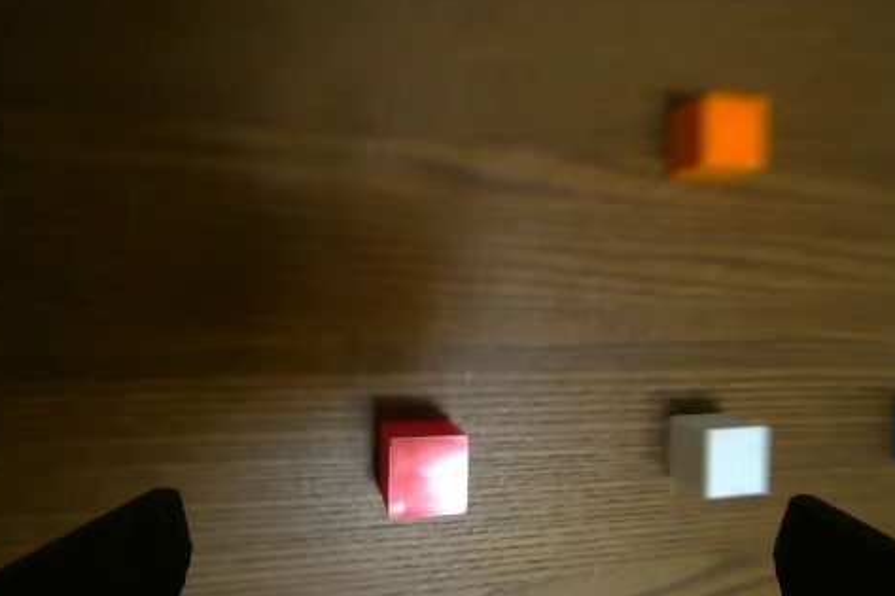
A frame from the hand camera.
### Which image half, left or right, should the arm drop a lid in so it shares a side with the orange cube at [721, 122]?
right

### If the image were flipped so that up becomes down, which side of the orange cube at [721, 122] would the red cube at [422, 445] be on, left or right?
left

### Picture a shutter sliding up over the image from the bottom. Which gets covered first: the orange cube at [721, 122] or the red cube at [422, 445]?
the red cube

